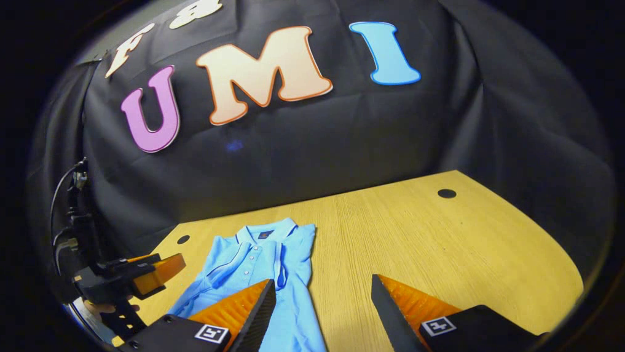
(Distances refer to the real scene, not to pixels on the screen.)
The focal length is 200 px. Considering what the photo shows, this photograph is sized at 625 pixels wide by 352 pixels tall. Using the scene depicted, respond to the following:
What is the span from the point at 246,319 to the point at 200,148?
58.8 centimetres

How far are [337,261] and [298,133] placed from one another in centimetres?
38.2

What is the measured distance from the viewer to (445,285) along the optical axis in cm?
20.0

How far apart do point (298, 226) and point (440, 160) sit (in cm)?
54.4

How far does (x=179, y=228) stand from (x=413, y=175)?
2.975ft

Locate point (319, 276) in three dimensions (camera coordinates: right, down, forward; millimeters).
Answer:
(11, 197, 300)

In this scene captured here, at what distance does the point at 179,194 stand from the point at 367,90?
731 mm

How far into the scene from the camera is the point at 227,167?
1.850ft

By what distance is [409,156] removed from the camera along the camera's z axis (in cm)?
57.2

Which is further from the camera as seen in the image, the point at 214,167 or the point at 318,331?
the point at 214,167

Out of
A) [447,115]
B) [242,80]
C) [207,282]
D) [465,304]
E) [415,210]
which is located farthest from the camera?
[447,115]

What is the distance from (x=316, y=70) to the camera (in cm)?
47.6

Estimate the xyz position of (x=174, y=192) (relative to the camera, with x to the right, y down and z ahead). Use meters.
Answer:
(-0.513, 0.054, 0.594)

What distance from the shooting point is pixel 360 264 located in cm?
30.6

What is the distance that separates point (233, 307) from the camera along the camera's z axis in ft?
0.276

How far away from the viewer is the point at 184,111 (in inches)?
18.80

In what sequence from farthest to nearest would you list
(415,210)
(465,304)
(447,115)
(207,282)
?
(447,115) > (415,210) > (207,282) > (465,304)

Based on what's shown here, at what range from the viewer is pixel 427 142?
22.06 inches

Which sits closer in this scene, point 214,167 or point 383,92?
point 383,92

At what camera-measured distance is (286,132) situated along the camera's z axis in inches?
20.92

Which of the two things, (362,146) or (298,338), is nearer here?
(298,338)

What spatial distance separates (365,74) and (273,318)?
0.674m

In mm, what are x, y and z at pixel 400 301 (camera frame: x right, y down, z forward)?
(52, 83, 84)
